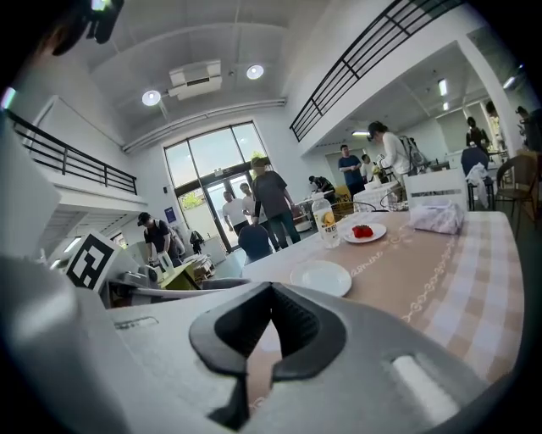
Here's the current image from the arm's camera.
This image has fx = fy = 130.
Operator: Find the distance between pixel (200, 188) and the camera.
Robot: Seen from the camera, pixel (200, 188) lies at a depth of 3764 millimetres.
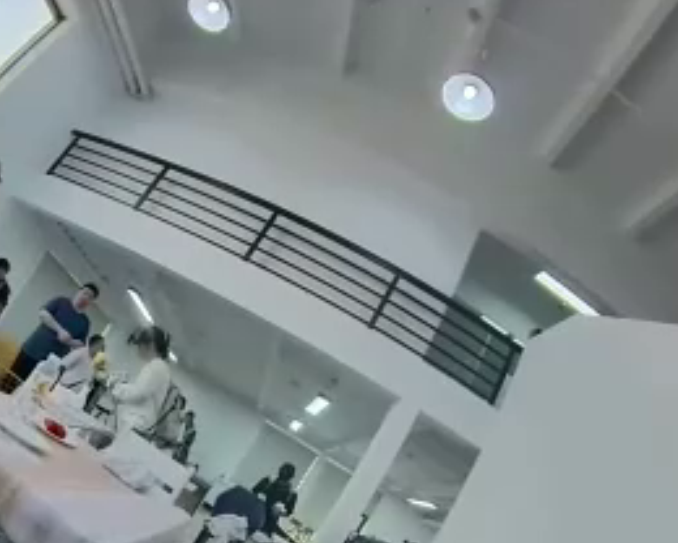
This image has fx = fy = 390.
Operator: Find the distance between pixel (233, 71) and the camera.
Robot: Seen from the camera, pixel (233, 71) lies at a depth of 5506 millimetres.
